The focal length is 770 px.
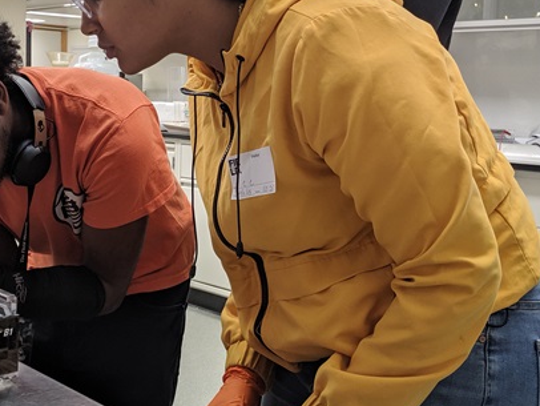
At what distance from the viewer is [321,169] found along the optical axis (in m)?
0.79

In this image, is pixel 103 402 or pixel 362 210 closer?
pixel 362 210

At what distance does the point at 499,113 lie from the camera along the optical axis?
3.33 metres

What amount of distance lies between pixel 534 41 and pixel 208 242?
63.6 inches

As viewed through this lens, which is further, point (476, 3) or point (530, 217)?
point (476, 3)

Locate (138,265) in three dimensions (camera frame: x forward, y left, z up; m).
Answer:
(1.22, 0.21, -0.10)

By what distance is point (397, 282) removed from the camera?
0.75m

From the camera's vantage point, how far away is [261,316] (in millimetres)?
896

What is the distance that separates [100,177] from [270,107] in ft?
1.32

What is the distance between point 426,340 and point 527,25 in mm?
2332

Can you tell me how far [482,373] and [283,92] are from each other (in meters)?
0.36

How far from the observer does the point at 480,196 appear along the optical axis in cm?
78

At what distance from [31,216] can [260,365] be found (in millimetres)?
433

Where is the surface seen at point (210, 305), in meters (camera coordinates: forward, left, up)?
(3.64, 0.28, -0.47)

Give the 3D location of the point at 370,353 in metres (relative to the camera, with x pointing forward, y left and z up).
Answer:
(0.76, -0.09, -0.14)

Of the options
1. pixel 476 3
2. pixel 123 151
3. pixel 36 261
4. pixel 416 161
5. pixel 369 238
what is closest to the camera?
pixel 416 161

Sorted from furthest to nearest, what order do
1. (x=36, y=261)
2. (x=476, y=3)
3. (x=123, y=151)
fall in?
1. (x=476, y=3)
2. (x=36, y=261)
3. (x=123, y=151)

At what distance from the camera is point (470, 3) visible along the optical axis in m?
3.27

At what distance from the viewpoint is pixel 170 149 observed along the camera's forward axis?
12.0 feet

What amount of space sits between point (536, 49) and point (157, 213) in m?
2.44

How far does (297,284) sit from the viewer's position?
2.75 ft

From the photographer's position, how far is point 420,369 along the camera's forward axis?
77cm
